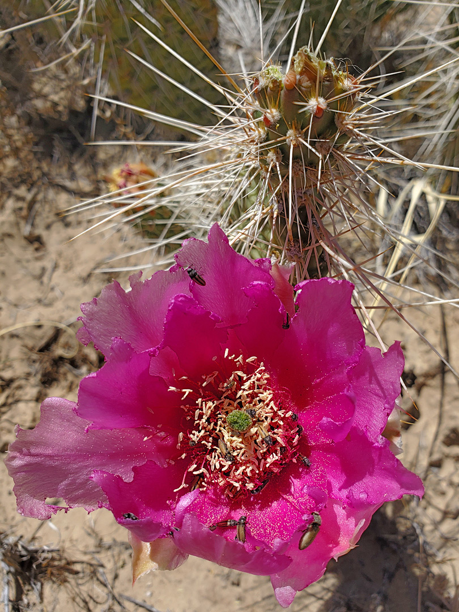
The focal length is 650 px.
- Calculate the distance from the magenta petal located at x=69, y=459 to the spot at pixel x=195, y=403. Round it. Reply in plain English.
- Estimated: 0.03 m.
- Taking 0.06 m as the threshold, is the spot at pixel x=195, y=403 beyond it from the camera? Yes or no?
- yes
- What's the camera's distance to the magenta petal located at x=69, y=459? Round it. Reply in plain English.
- About 0.13 m.
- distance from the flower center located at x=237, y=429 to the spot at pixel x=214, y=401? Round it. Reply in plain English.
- They're about 0.01 m apart.
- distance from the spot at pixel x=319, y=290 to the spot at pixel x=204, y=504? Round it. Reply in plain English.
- The distance is about 0.05 m.
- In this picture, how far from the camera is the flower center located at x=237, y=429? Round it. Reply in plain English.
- Roughly 0.13 m.
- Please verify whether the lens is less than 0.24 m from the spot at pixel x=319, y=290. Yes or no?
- yes
